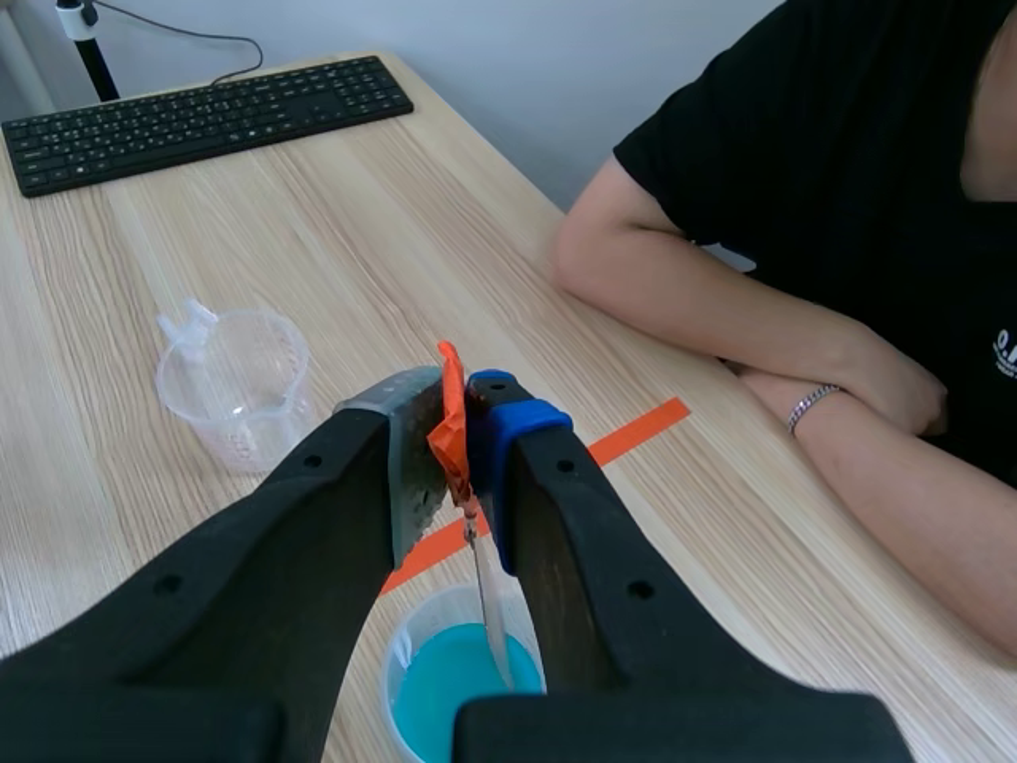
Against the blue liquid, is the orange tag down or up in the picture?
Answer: up
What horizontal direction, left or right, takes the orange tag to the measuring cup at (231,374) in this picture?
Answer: left
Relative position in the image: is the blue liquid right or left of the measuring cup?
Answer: right
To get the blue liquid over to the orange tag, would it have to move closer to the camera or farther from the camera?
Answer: closer
